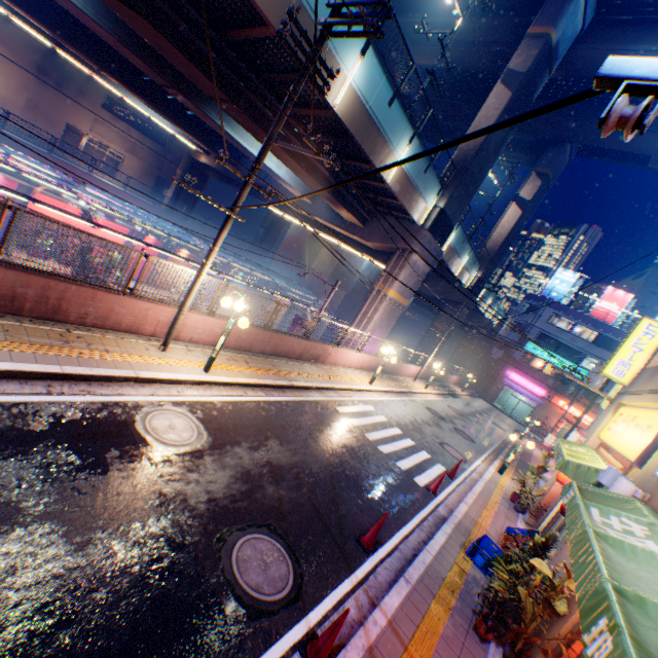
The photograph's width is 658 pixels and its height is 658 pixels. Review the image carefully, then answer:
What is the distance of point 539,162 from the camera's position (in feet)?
100

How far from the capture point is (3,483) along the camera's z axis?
13.7ft

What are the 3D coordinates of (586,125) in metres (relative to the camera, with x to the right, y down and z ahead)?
(20.49, -16.15, 26.17)

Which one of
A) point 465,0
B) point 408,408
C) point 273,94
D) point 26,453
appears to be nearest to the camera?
point 26,453

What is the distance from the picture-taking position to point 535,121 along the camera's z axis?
2875 centimetres

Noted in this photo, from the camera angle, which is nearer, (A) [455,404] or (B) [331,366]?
(B) [331,366]

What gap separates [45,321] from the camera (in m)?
7.28

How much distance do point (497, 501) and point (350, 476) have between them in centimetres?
723

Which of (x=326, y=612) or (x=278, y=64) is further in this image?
(x=278, y=64)

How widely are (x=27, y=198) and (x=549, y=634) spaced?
20.1m

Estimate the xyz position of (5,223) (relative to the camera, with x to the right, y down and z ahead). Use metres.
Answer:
(-22.54, -7.35, 22.94)

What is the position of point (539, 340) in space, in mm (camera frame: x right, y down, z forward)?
(28239, 1588, 44188)

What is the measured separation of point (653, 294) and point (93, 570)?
10490cm

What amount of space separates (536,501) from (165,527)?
13465 millimetres

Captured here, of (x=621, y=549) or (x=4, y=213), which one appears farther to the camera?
(x=4, y=213)

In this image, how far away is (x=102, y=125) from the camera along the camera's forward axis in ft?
131

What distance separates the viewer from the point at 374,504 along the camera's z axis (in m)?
8.22

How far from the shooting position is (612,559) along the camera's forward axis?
316 cm

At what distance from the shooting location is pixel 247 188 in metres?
8.22

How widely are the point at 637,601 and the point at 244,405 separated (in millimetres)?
8149

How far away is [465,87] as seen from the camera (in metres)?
31.5

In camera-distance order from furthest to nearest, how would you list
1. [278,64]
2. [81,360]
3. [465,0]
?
1. [465,0]
2. [278,64]
3. [81,360]

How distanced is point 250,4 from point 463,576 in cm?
1596
